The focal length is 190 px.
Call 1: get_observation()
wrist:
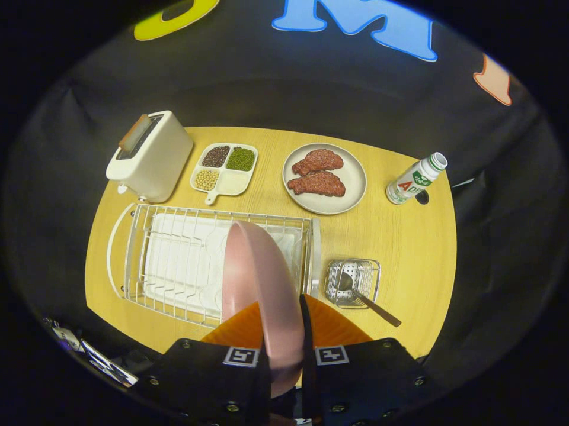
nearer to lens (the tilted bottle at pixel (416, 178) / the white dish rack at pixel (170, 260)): the tilted bottle
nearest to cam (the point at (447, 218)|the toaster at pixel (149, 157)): the toaster at pixel (149, 157)
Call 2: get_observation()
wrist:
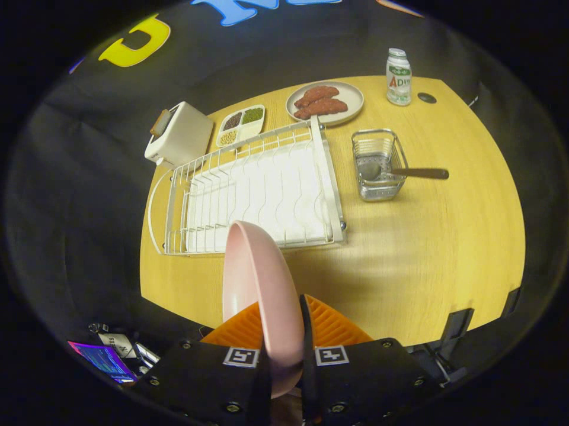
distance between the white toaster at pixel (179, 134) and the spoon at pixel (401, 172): 52.5 cm
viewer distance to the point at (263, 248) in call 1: 12.1 cm
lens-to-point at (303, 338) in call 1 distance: 7.8 cm
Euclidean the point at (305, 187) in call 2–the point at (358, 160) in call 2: 11.9 cm
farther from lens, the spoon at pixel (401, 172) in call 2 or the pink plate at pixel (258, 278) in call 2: the spoon
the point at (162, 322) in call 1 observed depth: 32.5 cm
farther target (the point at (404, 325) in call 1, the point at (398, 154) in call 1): the point at (398, 154) in call 1
